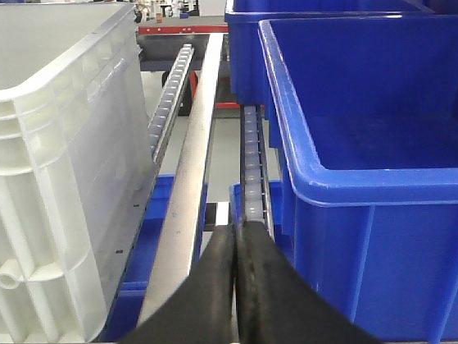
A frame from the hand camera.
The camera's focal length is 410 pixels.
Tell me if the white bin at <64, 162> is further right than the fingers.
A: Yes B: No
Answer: B
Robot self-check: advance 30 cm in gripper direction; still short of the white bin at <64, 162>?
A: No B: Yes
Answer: A
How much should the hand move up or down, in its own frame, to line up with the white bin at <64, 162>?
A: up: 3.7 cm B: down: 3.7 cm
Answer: B
